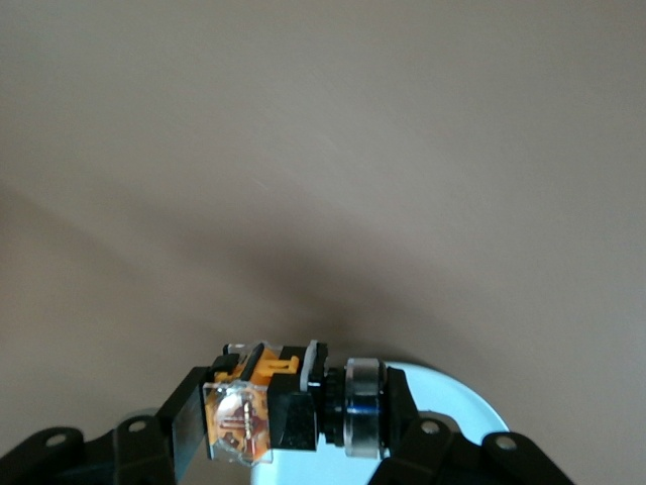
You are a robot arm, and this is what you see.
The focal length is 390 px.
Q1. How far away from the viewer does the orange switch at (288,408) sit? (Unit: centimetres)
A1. Roughly 13 cm.

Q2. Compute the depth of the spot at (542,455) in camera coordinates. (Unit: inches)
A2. Around 4 in.

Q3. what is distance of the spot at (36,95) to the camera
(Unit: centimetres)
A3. 26 cm, roughly.

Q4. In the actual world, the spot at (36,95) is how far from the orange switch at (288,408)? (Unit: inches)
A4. Around 11 in.

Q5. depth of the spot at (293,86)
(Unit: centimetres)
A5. About 26 cm.

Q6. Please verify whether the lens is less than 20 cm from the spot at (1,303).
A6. no

